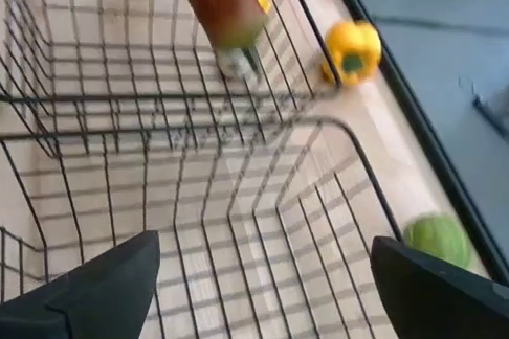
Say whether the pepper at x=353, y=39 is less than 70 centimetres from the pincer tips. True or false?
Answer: true
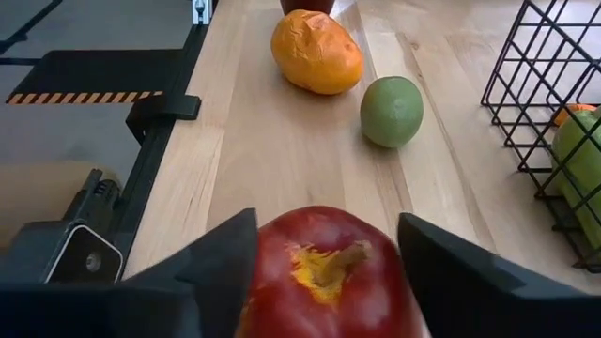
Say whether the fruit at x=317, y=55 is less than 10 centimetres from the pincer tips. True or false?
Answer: false
